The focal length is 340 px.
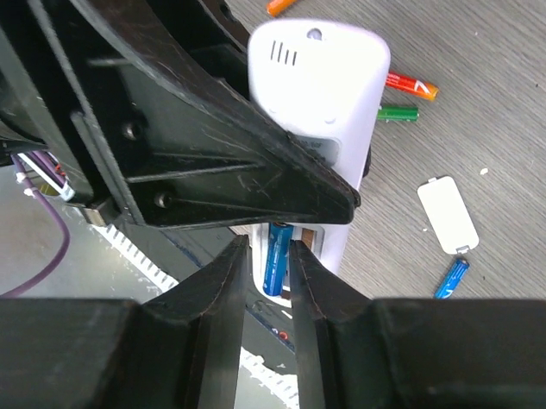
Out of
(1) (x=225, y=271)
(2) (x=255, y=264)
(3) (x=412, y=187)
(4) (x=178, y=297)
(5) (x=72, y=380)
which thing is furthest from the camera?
(3) (x=412, y=187)

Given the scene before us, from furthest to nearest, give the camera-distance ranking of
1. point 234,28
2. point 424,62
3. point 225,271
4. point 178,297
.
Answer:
point 424,62
point 234,28
point 225,271
point 178,297

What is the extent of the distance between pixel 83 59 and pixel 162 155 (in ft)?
0.129

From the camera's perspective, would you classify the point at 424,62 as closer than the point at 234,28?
No

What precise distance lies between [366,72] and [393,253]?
221mm

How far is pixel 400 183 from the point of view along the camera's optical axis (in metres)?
0.270

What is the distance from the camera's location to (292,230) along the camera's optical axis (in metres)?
0.145

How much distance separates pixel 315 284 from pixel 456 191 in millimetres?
212

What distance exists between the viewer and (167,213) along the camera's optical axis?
0.436 ft

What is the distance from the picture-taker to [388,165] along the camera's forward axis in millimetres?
269

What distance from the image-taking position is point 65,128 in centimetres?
10.9

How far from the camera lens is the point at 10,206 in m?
0.437

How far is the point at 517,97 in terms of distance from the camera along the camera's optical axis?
0.745 feet

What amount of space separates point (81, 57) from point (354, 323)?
10.0 cm

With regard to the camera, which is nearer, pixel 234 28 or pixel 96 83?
pixel 96 83

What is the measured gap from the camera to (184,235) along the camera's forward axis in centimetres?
35.9

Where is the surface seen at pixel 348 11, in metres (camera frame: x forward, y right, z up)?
(0.243, 0.055, 0.140)

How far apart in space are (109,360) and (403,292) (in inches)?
11.96

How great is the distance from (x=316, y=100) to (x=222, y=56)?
0.146 feet

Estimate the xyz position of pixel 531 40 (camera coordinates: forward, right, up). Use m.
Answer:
(0.215, 0.167, 0.106)

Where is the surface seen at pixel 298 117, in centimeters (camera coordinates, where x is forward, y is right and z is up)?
(10.7, 0.8, 2.7)

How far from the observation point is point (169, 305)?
74mm

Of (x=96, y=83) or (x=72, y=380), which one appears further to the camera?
(x=96, y=83)
